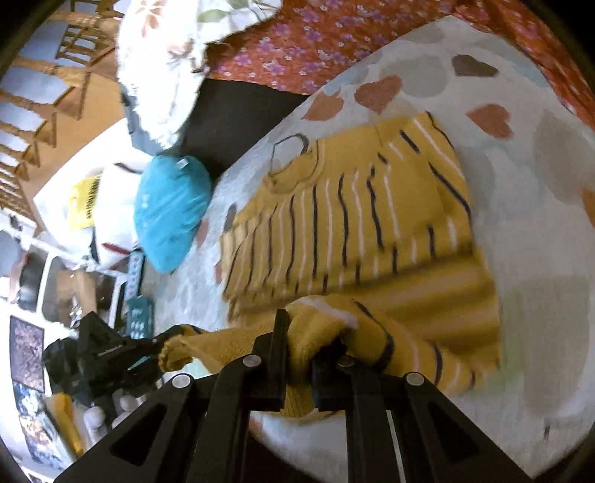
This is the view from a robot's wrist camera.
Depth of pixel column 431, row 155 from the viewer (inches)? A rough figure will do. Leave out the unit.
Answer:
7
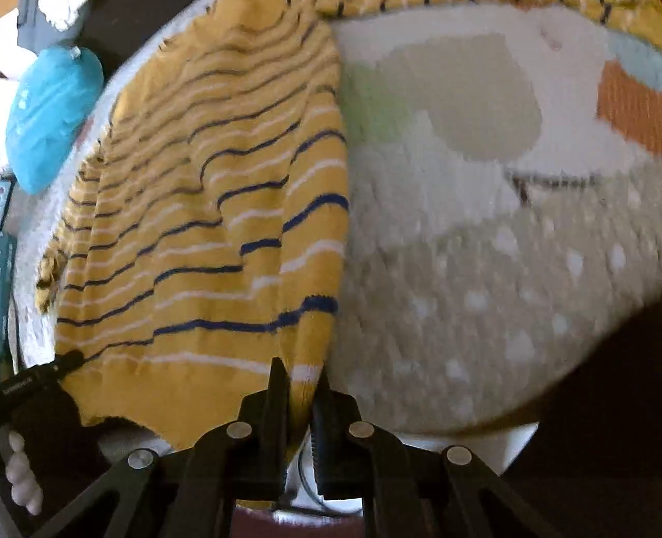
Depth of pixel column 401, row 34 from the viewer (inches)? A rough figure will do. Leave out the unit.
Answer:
8
